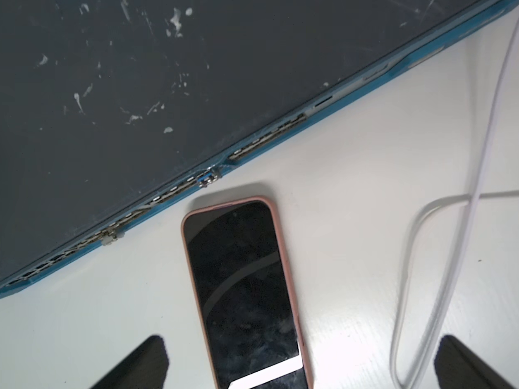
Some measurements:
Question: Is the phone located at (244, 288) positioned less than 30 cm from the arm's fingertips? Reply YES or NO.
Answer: YES

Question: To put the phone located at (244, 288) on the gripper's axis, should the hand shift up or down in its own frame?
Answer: down

